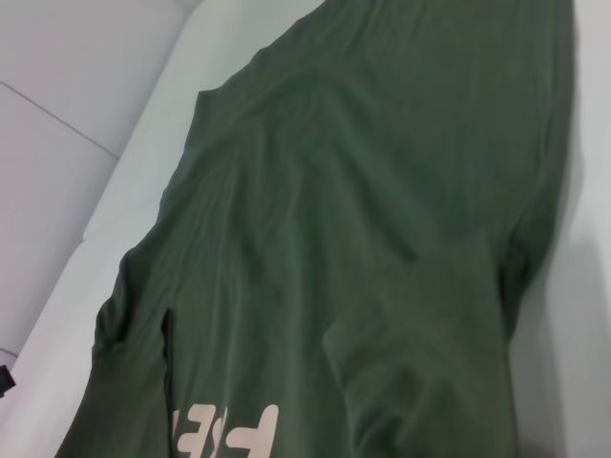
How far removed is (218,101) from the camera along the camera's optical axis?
0.75 metres

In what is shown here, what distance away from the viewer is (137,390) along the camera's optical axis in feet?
1.58

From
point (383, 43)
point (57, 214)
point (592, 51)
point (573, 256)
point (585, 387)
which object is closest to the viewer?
point (585, 387)

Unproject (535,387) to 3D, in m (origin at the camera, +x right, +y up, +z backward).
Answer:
(0.088, -0.061, -0.229)

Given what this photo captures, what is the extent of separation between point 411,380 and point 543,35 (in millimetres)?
216

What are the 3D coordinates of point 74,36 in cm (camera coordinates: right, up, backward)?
(-43.8, 36.4, -108.6)

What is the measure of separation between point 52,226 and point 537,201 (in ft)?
2.95

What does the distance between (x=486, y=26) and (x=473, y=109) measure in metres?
0.08

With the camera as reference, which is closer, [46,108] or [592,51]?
[592,51]

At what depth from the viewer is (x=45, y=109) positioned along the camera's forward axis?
1023mm

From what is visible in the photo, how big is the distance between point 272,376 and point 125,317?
293 millimetres

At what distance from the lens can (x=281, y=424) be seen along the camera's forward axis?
0.32 metres

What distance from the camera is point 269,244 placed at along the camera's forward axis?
44.8 centimetres

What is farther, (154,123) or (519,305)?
(154,123)

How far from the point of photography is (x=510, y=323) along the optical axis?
0.25m

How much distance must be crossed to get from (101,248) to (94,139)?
31.8cm

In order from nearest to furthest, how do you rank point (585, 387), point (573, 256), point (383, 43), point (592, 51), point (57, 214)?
1. point (585, 387)
2. point (573, 256)
3. point (592, 51)
4. point (383, 43)
5. point (57, 214)

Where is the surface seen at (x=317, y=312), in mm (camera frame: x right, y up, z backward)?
(4, -49, -355)

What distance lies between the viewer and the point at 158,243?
0.64 m

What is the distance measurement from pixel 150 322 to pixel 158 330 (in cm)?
3.1

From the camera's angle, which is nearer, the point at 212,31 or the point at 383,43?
the point at 383,43

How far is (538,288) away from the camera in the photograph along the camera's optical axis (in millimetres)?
250

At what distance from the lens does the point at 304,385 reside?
0.32m
